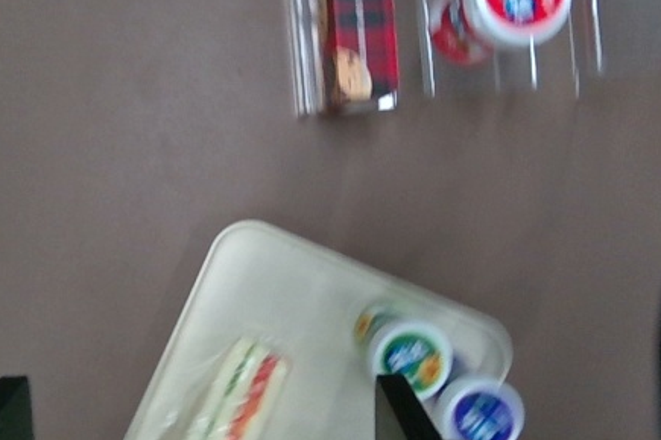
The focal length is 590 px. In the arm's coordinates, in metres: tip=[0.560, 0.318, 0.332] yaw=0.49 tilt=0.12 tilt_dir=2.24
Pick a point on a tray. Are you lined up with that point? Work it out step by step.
Tray: at (208, 302)
Going straight down, the gripper lands at: (244, 239)
Gap right in the image ≈ -0.030 m
Gap up in the image ≈ -0.053 m
Image right, in the arm's axes = (cos(yaw), sin(yaw)) = (cos(0.49), sin(0.49)) = (0.882, 0.471)
Image up, in the arm's axes = (-sin(yaw), cos(yaw)) = (-0.471, 0.882)
Move = gap right * image right + gap up * image up = -0.030 * (0.882, 0.471) + (-0.053) * (-0.471, 0.882) = (-0.001, -0.061) m
Target = tip + move = (0.560, 0.318) + (-0.001, -0.061) = (0.559, 0.257) m
Distance to move = sqrt((-0.001)^2 + (-0.061)^2) = 0.061 m
Lined up (within 0.02 m)? 0.061 >= 0.02, so no
